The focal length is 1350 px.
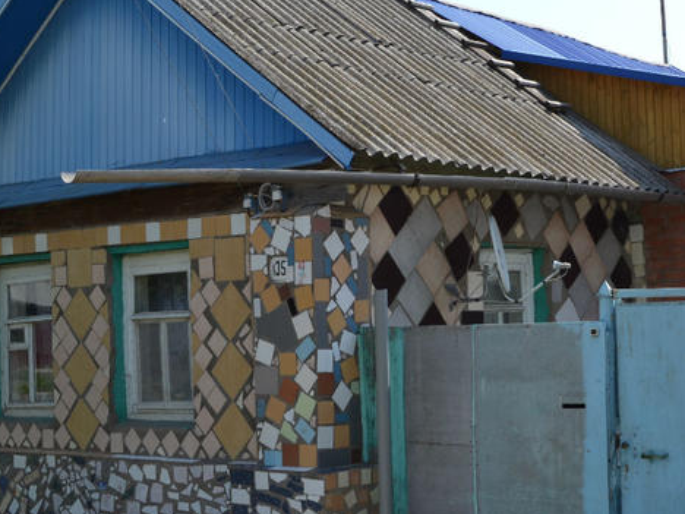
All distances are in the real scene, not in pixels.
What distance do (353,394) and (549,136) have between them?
3417 millimetres

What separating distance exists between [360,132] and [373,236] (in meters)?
0.73

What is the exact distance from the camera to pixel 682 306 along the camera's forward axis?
765 centimetres

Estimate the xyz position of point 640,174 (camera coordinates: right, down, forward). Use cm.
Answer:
(254, -70, 1140)

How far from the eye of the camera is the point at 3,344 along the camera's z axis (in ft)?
39.3

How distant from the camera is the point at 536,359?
329 inches

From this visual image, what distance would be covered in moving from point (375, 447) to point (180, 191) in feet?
7.92

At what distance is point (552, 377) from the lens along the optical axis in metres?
8.27

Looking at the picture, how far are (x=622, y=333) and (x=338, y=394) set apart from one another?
2.10 m

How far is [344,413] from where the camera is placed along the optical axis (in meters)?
9.13

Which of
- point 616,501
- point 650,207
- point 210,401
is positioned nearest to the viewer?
point 616,501

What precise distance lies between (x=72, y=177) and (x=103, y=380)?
2897mm

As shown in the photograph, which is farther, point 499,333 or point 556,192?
point 556,192

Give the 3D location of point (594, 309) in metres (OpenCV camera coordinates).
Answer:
(2.08, 0.44, 11.06)

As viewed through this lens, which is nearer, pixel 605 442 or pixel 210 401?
pixel 605 442

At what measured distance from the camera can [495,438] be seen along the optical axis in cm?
858

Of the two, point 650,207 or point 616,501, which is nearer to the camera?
point 616,501

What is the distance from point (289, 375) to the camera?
9174 millimetres

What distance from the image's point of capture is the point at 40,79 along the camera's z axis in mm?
11840

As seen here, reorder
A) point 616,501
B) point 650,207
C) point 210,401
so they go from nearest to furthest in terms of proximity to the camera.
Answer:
point 616,501, point 210,401, point 650,207

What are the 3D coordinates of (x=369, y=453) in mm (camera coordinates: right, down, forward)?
(186, 1330, 9213)

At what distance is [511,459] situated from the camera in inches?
334

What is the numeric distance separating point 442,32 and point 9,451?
587cm
